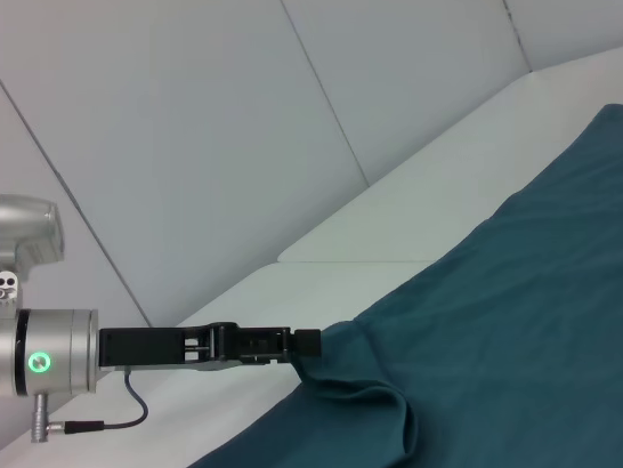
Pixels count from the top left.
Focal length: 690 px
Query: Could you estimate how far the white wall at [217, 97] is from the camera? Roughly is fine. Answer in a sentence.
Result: The estimated depth of the white wall at [217, 97] from the camera is 92 centimetres.
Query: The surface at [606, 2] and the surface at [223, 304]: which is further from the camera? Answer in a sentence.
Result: Measured from the camera, the farther of the surface at [606, 2] and the surface at [223, 304] is the surface at [606, 2].
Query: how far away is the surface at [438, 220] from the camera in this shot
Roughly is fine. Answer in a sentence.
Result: The camera sees the surface at [438, 220] at a depth of 74 centimetres.
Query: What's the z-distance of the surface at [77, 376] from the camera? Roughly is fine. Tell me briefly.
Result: The surface at [77, 376] sits 44 centimetres from the camera.
